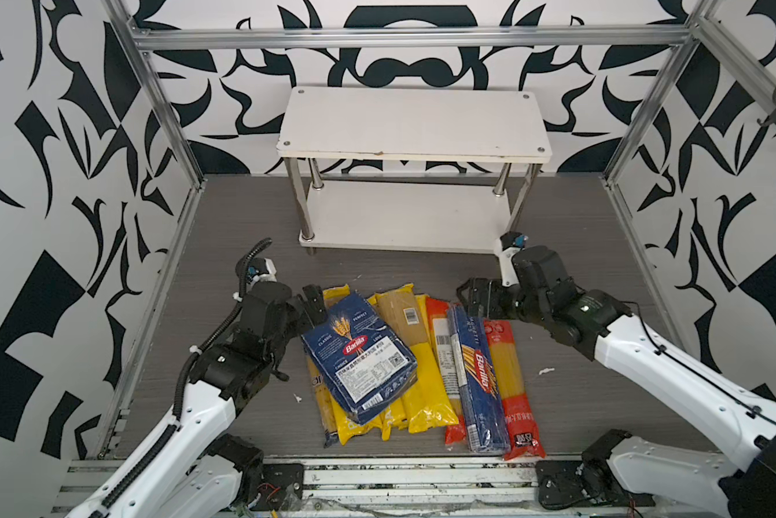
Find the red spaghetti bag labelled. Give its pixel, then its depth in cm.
(443, 315), 91.8 cm
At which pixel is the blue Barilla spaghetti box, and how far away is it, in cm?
(481, 388), 80.4 cm
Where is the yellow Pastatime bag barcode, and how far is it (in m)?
(430, 405), 0.778 m
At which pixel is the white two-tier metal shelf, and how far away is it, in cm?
(434, 170), 126.9 cm
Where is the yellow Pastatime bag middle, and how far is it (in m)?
(397, 415), 0.790 m
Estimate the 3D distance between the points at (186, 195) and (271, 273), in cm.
66.8
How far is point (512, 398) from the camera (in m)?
0.814
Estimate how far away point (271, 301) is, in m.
0.592
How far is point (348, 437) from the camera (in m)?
0.771
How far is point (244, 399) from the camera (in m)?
0.573
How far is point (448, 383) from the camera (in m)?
0.827
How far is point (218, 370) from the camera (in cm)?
55.9
